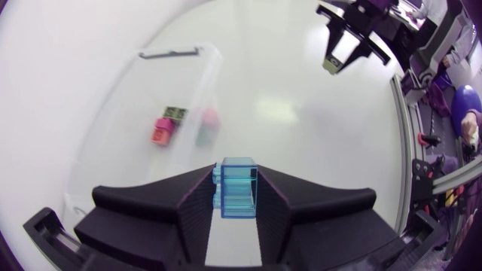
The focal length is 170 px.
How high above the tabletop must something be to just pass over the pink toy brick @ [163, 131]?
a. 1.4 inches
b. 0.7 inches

a

